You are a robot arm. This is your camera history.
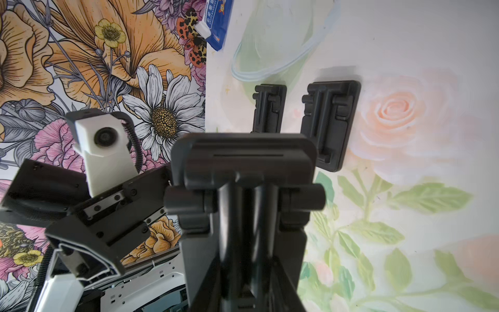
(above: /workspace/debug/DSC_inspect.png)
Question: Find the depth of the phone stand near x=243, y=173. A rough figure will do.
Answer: 0.07 m

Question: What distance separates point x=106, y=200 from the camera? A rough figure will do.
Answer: 0.19 m

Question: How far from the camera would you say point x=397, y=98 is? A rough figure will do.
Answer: 0.19 m

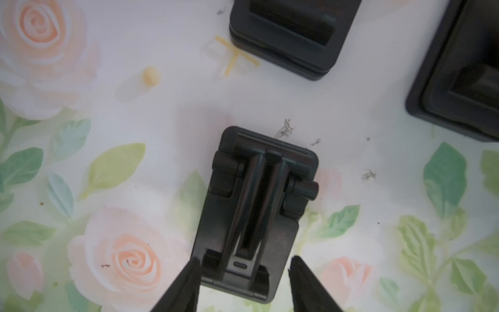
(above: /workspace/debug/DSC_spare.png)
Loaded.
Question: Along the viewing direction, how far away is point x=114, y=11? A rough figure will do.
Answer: 0.12 m

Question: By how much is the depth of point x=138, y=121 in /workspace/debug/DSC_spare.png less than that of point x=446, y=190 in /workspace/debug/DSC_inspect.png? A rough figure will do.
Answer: 0.04 m

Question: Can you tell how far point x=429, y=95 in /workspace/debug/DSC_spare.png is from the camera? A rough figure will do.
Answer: 0.11 m

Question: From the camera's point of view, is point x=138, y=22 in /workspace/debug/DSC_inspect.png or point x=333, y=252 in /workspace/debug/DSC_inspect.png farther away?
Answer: point x=138, y=22 in /workspace/debug/DSC_inspect.png

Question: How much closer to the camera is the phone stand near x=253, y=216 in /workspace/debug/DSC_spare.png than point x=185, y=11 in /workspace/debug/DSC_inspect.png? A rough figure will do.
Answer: 0.43 m

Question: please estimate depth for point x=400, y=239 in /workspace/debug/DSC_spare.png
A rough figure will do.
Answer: 0.14 m

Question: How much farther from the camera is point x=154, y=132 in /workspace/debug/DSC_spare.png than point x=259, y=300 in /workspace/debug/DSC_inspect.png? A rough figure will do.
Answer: 0.07 m

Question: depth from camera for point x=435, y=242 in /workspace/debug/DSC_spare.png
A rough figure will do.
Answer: 0.14 m

